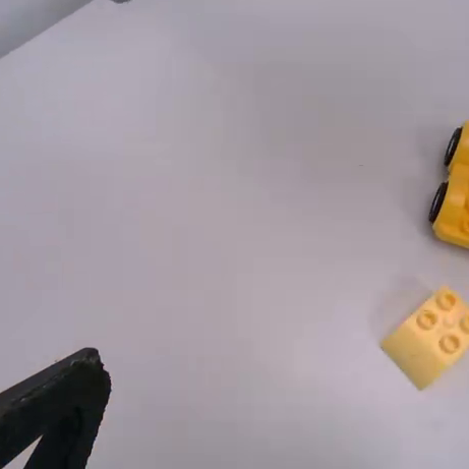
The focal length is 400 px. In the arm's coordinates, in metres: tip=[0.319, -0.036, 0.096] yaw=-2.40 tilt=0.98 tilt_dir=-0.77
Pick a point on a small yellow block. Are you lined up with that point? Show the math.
Small yellow block: at (445, 327)
Spot straight below the gripper: (319, 419)
Gap right in the picture ≈ 0.070 m
Gap up in the picture ≈ 0.043 m
Picture right, in the arm's axes = (cos(yaw), sin(yaw)) = (cos(-2.40), sin(-2.40)) = (-0.737, -0.675)
Picture up, in the arm's axes = (-sin(yaw), cos(yaw)) = (0.675, -0.737)
Move = gap right · picture right + gap up · picture up = 0.070 · (-0.737, -0.675) + 0.043 · (0.675, -0.737) = (-0.023, -0.079) m
Target = tip + move = (0.319, -0.036) + (-0.023, -0.079) = (0.296, -0.115) m
Length of the move = √((-0.023)² + (-0.079)²) = 0.082 m
Lined up (within 0.02 m)? 0.082 ≥ 0.02, so no
